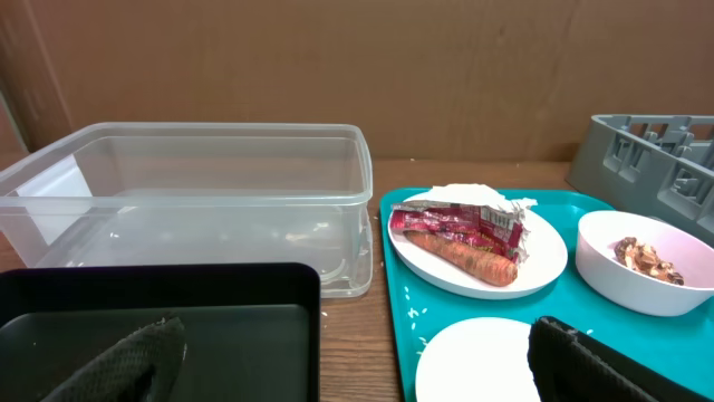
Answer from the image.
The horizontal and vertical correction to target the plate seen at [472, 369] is 7.9 cm right and 14.2 cm down.
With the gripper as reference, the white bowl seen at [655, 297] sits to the right.
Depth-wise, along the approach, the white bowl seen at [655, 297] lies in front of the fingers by 17.2 cm.
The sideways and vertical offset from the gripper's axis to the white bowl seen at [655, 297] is 25.5 cm right and 13.8 cm down.
